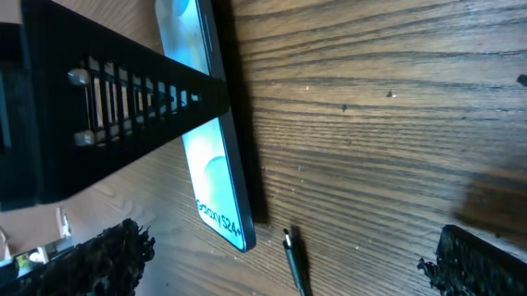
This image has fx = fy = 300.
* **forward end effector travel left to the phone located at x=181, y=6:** 10.0 cm
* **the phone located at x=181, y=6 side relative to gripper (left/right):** left
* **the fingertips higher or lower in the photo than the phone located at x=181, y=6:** lower
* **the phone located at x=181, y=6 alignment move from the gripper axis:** left by 6.0 cm; up by 6.5 cm
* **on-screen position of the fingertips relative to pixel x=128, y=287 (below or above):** above
